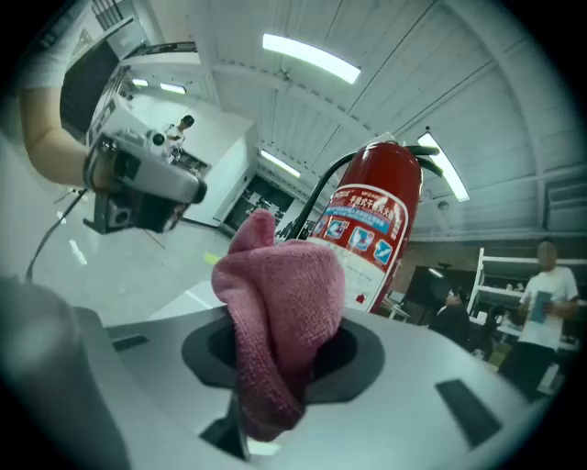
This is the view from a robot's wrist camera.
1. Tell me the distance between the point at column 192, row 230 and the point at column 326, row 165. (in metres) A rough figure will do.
3.4
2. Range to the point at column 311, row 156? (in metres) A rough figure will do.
3.1
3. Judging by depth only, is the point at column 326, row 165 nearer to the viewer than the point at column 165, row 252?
Nope.
